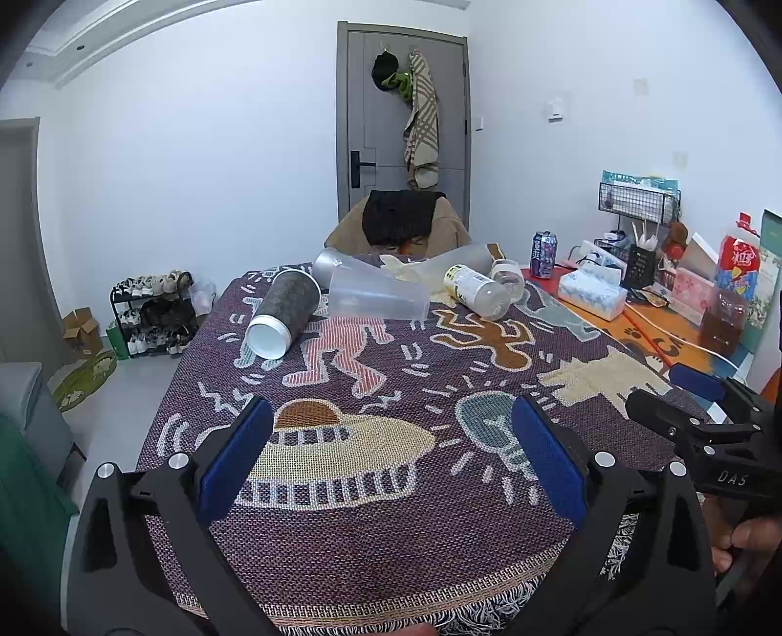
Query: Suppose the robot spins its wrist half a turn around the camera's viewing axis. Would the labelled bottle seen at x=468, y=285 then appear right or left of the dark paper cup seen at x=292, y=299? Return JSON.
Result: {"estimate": "left"}
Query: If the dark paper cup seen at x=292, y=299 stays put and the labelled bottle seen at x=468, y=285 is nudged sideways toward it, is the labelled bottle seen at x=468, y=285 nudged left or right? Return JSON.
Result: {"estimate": "left"}
